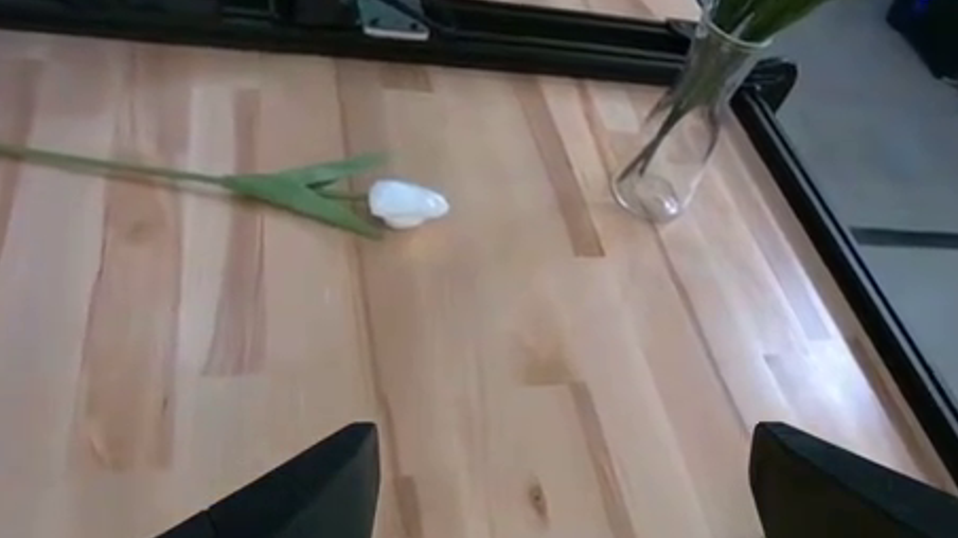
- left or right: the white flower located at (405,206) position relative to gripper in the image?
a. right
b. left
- b.
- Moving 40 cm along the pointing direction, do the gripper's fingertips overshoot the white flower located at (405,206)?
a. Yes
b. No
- a.
